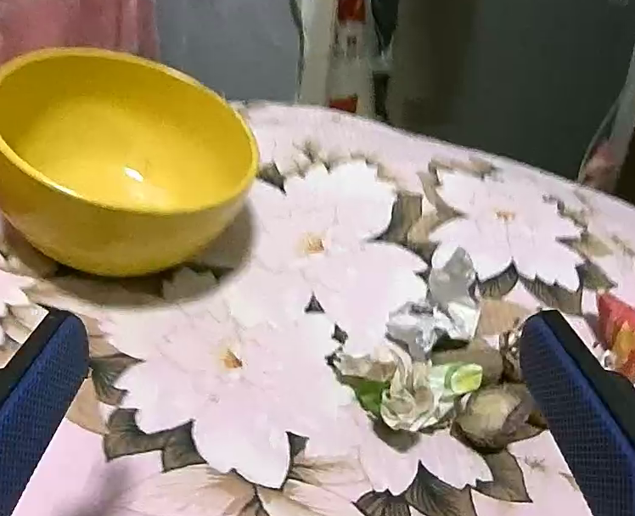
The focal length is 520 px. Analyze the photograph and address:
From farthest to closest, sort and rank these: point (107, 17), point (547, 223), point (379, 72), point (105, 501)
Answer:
point (379, 72), point (107, 17), point (547, 223), point (105, 501)

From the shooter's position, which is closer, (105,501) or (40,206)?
(105,501)

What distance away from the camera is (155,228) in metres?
0.201

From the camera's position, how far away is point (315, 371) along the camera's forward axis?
0.740 ft

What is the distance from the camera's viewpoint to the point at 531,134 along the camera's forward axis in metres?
1.182

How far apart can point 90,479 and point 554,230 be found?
287 mm

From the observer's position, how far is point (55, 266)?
22.5 centimetres

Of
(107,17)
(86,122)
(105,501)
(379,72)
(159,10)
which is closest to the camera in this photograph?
(105,501)

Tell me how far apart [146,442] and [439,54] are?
3.919 feet

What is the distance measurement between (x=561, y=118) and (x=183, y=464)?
1248 mm

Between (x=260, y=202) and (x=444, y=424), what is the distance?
0.167 m

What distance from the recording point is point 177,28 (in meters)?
0.623

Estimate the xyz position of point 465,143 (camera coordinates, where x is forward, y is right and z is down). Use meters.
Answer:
(1.186, 0.355, -0.263)

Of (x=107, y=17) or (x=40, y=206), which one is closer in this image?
(x=40, y=206)

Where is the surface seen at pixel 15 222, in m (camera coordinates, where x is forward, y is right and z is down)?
(0.200, -0.131, -0.011)

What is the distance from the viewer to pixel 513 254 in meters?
0.293

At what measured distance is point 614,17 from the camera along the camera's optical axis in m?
1.009

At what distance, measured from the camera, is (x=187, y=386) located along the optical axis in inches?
7.88

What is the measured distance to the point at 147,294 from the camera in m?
0.234

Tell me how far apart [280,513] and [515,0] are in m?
1.116

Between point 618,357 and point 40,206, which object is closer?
point 40,206

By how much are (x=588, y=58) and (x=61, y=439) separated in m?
1.284

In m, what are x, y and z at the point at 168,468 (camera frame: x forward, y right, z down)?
(0.168, -0.050, 0.075)
